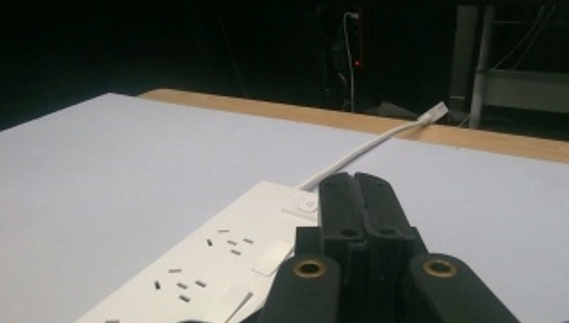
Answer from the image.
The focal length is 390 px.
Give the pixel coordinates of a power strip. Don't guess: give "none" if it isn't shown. (164, 297)
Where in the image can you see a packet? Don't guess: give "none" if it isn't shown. none
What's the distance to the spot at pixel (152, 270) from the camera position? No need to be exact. 25 cm.
